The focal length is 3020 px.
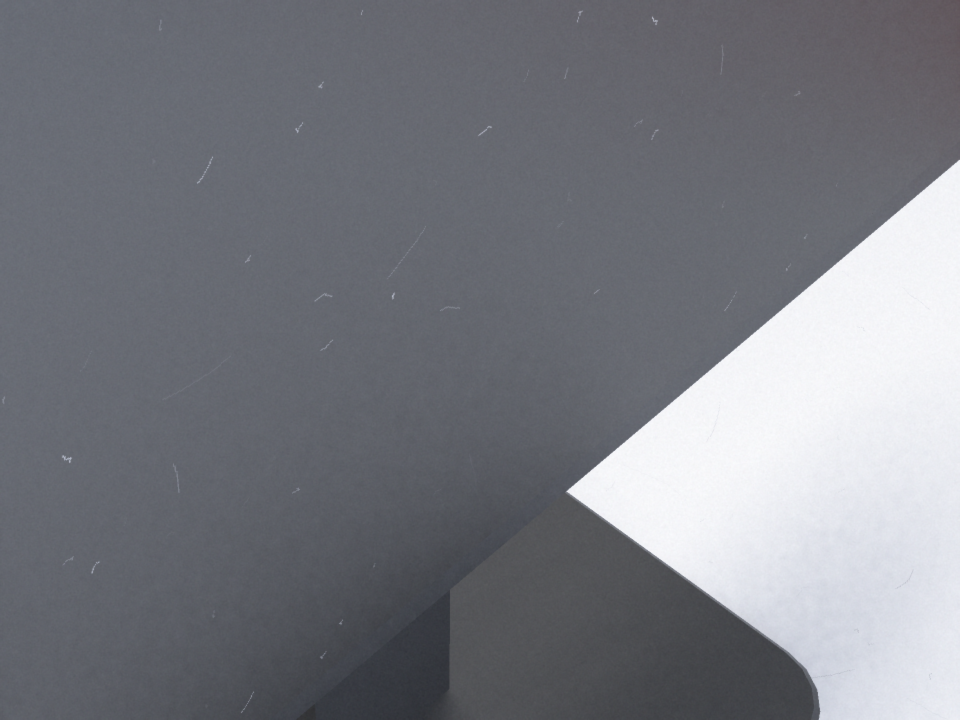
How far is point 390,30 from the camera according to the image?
2.194 ft

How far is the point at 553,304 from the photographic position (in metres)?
0.801

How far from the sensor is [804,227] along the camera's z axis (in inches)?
35.41

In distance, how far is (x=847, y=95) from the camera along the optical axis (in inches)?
34.32

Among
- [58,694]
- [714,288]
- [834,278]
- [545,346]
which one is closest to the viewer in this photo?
[58,694]

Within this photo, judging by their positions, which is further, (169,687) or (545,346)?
(545,346)

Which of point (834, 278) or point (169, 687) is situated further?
point (834, 278)

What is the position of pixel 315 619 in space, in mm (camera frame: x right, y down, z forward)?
(-43, 68, 795)

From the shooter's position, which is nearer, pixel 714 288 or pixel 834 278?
pixel 714 288

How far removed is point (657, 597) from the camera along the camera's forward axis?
3.062 feet

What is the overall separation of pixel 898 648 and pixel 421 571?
183 millimetres

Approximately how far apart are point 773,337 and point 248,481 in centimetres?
33.1

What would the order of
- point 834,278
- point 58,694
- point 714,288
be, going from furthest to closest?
point 834,278, point 714,288, point 58,694

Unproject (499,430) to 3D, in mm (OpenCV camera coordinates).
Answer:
(5, 19, 818)

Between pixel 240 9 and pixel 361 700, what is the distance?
0.300 m

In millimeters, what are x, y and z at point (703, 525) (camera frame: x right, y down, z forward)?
(71, 53, 965)

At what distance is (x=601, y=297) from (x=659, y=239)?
0.024 meters

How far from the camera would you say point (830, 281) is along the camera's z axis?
1.036 m

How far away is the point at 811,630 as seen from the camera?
938 millimetres

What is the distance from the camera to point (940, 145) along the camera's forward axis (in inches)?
37.21

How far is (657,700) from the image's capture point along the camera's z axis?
0.908 m

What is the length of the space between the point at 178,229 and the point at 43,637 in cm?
11.0

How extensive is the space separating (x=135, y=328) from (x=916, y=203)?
0.468m
